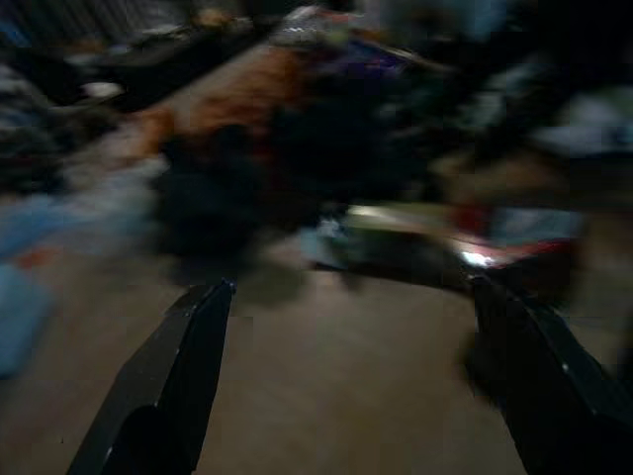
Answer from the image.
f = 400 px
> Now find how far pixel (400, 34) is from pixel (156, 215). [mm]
320
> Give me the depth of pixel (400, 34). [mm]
436
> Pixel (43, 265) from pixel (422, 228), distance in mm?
346
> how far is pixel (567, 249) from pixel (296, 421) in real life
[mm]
161
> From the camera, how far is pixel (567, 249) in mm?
207
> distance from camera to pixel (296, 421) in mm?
191
